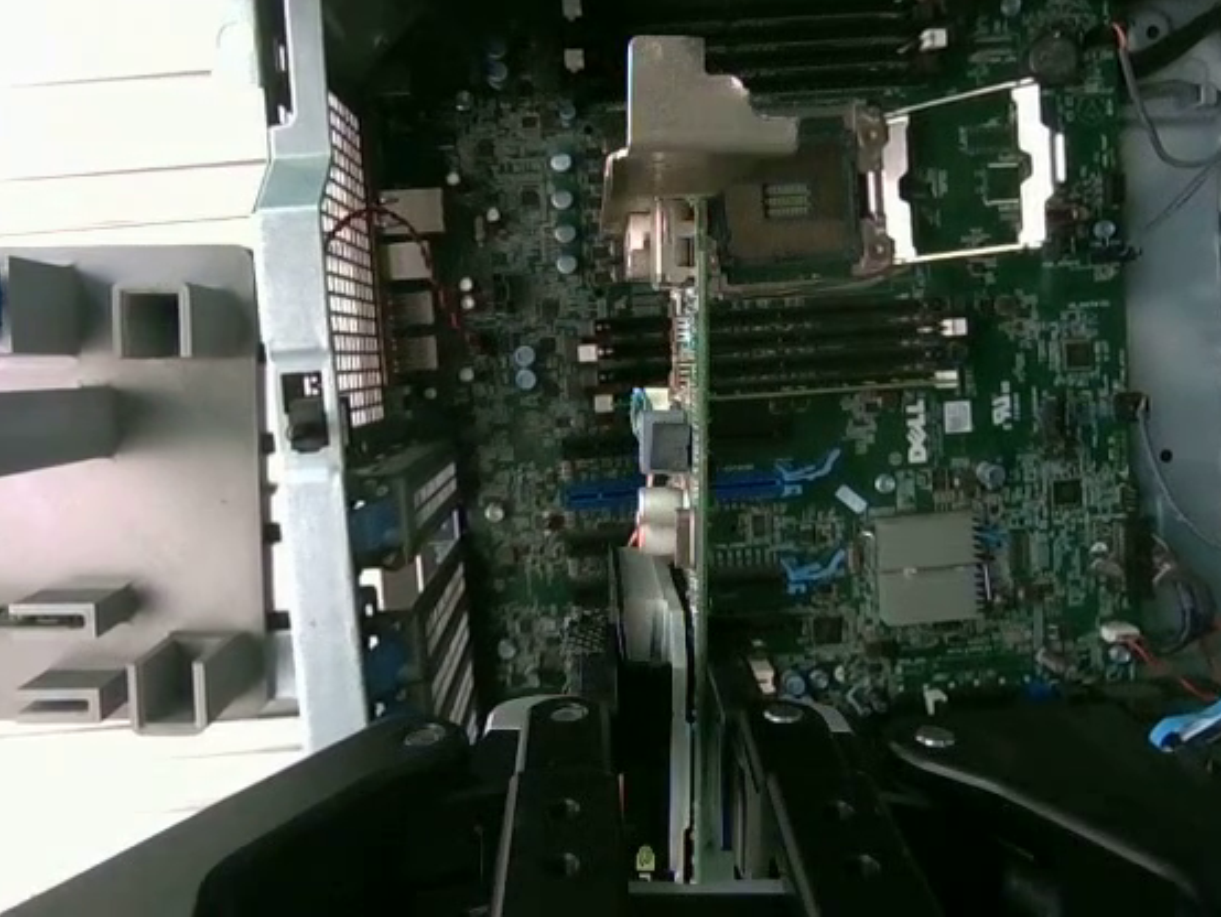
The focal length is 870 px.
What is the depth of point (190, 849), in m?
0.078
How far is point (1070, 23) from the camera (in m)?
0.358
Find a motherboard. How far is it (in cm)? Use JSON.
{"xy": [887, 411], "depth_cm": 36.5}
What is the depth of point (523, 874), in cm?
7.2
